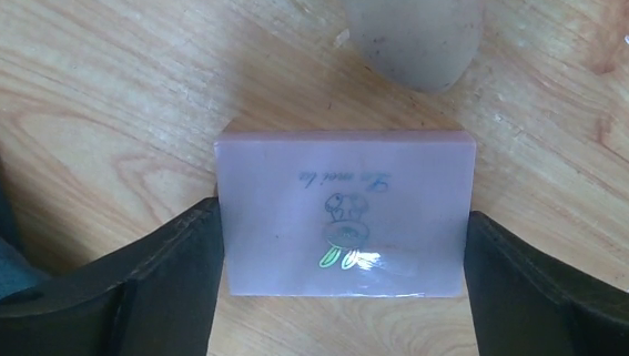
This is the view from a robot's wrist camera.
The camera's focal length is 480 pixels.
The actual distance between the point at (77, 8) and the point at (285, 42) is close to 5.7cm.
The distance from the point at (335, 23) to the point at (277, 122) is 3.3cm.
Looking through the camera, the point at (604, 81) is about 13.1cm away.
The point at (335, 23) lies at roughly 13.0cm from the camera.
